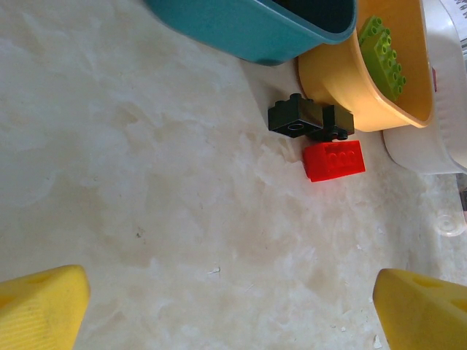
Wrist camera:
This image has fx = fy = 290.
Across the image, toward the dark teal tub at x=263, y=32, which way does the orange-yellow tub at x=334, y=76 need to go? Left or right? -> left
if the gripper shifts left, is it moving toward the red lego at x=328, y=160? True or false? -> False.
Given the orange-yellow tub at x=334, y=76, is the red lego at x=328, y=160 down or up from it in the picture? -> down
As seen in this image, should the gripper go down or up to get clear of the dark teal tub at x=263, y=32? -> down
